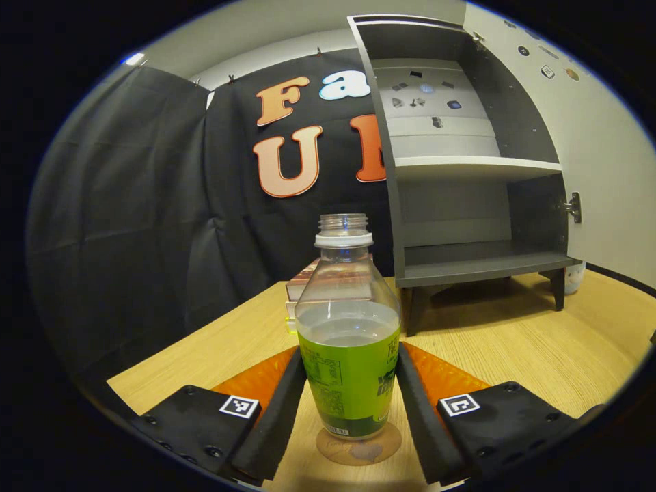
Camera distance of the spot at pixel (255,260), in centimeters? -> around 94.3 centimeters
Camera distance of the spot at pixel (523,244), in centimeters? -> around 38.0 centimeters
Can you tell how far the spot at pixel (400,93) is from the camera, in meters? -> around 0.514 meters
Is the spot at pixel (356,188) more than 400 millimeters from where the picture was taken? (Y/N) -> Y
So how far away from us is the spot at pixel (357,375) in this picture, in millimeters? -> around 95 millimeters
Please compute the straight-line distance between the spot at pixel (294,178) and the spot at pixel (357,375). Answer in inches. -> around 31.6 inches
